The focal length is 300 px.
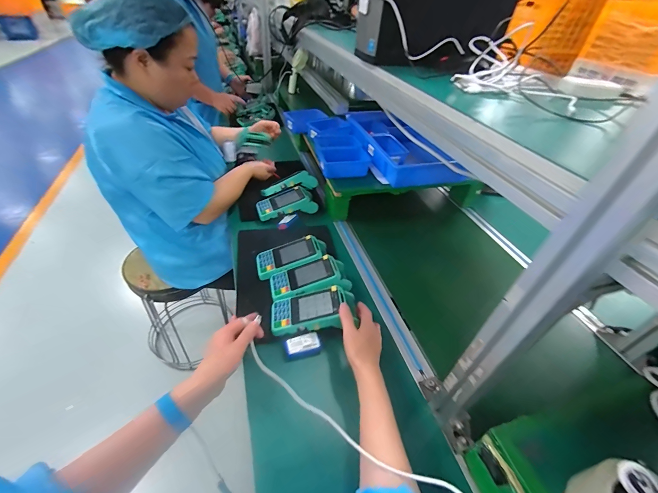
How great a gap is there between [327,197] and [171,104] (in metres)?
0.51

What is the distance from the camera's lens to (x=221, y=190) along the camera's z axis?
0.80 m

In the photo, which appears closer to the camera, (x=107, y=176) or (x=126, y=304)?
(x=107, y=176)

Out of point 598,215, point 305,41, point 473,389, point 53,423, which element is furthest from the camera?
point 53,423

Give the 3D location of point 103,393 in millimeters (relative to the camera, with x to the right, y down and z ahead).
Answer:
(-1114, 728, 1464)

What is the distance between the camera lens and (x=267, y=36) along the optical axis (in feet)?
5.04

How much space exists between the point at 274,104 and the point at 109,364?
1.58 meters

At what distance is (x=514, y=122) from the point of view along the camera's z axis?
1.611 feet

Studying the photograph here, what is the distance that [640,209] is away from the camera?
0.674 ft

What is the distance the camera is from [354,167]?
0.87 m

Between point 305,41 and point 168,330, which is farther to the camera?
point 168,330

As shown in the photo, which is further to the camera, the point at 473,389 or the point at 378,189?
the point at 378,189

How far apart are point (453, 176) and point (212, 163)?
713mm

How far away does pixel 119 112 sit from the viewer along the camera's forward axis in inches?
25.61

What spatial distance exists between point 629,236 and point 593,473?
29.4 centimetres

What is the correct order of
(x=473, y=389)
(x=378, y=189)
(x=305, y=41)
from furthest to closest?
(x=305, y=41), (x=378, y=189), (x=473, y=389)

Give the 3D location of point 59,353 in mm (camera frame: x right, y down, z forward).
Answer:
(-1271, 502, 1396)

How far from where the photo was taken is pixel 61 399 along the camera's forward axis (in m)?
1.37

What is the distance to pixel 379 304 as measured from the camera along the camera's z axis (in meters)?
0.75

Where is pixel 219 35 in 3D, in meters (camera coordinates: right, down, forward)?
(-0.838, -1.621, 2.273)

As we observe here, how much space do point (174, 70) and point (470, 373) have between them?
850 millimetres

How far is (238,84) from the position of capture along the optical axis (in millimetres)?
1469

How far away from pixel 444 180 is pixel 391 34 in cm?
43.4
